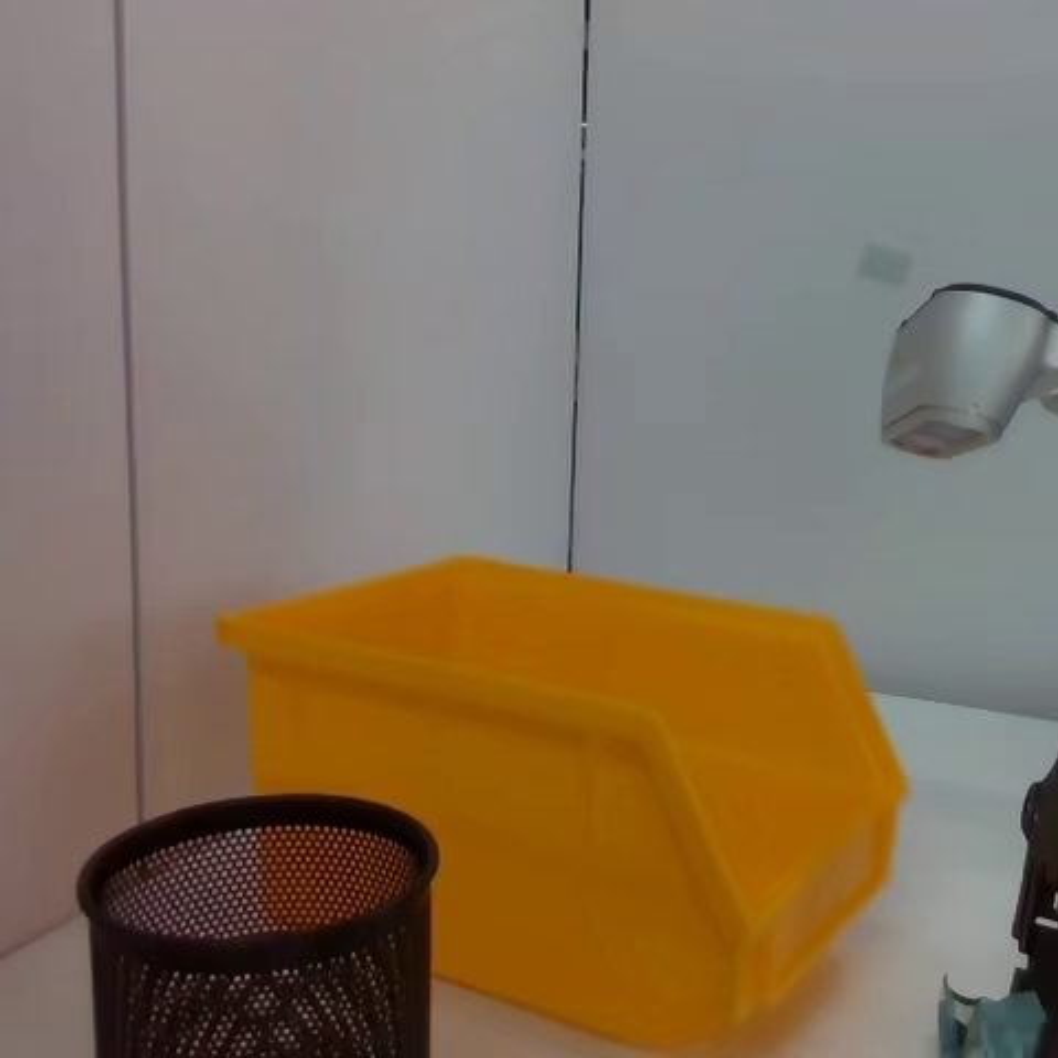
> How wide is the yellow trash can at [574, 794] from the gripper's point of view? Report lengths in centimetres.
Probably around 23.7 cm.
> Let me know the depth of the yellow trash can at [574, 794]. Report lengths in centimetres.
41.9 cm, roughly.
